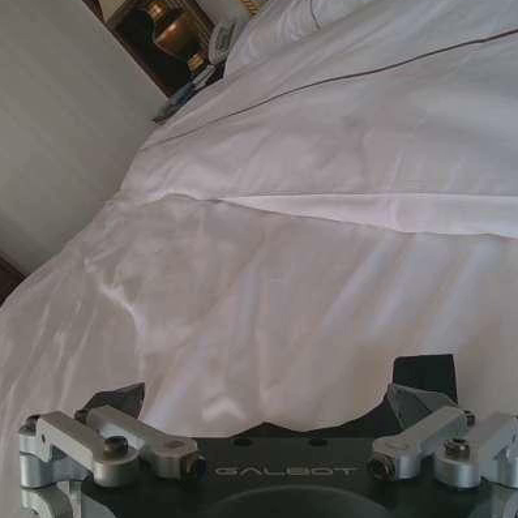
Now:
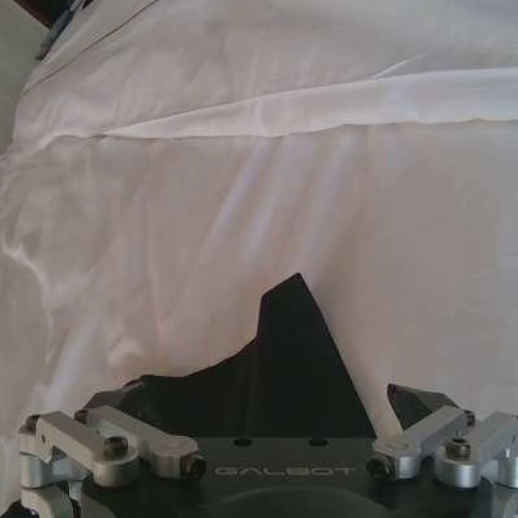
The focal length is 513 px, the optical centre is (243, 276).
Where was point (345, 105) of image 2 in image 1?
[491, 215]
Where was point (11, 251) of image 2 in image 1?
[108, 290]
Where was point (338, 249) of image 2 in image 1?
[470, 352]
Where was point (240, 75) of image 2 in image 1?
[379, 170]
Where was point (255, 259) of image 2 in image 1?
[375, 345]
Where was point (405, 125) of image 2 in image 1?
out of view
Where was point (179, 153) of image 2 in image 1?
[300, 230]
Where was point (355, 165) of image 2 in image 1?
[494, 273]
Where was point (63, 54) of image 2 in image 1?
[188, 121]
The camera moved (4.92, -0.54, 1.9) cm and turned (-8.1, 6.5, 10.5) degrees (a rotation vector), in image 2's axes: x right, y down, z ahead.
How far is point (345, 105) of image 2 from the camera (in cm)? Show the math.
Same point in image 1: (491, 215)
Lens distortion: small
With the camera's turn undone = (491, 215) rotated by (8.1, -6.5, -10.5) degrees = (408, 106)
Disparity in x = 408 − 345 = 63 px
Pixels from centre = 408 − 243 = 165 px
Depth = (focal length × move right − pixels from centre × move ahead) / disparity = (513 × 4.92 − 165 × 1.9) / 63 = (2523.96 − 313.5) / 63 = 2210.46 / 63 = 35.1 cm
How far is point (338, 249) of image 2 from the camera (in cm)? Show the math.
Same point in image 1: (470, 352)
Lens distortion: small
With the camera's turn undone = (470, 352) rotated by (8.1, -6.5, -10.5) degrees = (406, 242)
Disparity in x = 406 − 338 = 68 px
Pixels from centre = 406 − 243 = 163 px
Depth = (focal length × move right − pixels from centre × move ahead) / disparity = (513 × 4.92 − 163 × 1.9) / 68 = (2523.96 − 309.7) / 68 = 2214.26 / 68 = 32.6 cm
